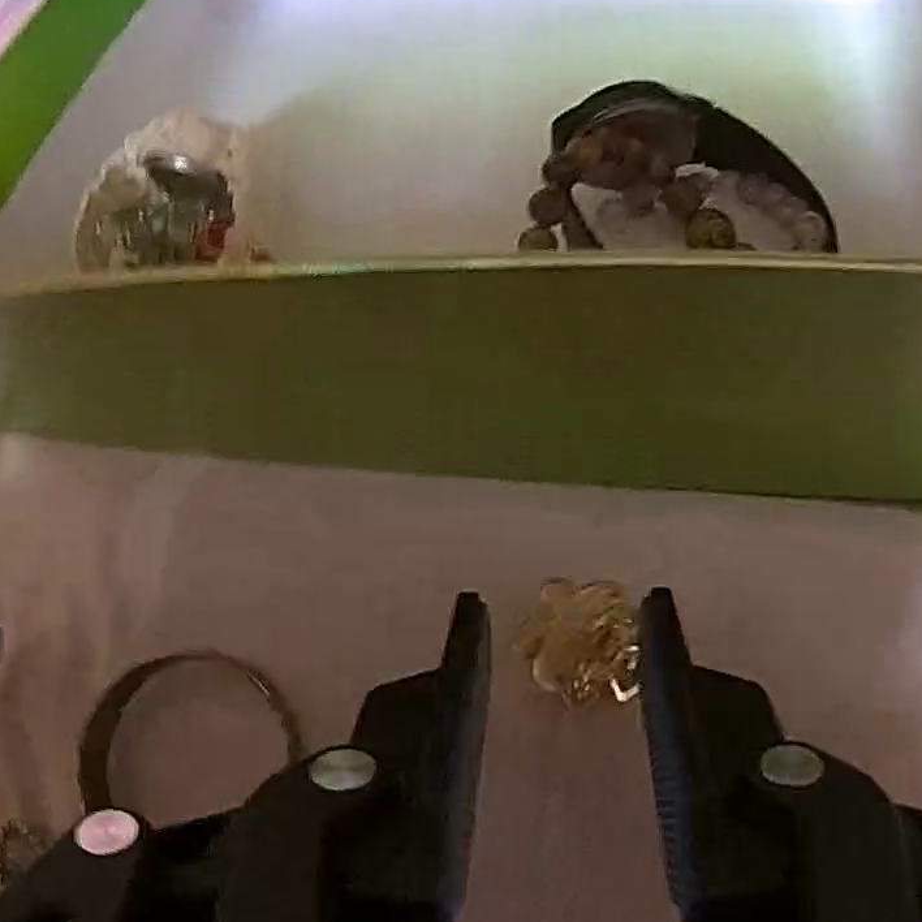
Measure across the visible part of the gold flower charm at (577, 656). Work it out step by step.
Actual span ≈ 2.3 cm
Opposite edges: (577, 584), (577, 706)
Span in the image = 706 - 584 = 122 px
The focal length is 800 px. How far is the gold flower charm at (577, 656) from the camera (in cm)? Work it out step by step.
Depth = focal length × actual span / span in the image = 800 × 2.3 / 122 = 15.1 cm
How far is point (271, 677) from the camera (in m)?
0.154
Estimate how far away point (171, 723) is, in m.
0.152
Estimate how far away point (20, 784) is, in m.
0.149
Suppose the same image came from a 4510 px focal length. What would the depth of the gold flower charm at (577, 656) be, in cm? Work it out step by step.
Depth = focal length × actual span / span in the image = 4510 × 2.3 / 122 = 85.0 cm
